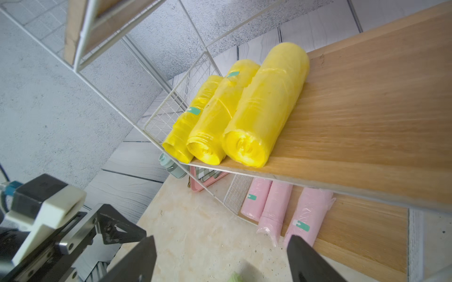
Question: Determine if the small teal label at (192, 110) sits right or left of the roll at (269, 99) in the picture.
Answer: left

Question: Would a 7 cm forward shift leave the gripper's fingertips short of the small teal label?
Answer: yes

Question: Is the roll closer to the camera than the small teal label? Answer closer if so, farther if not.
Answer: closer

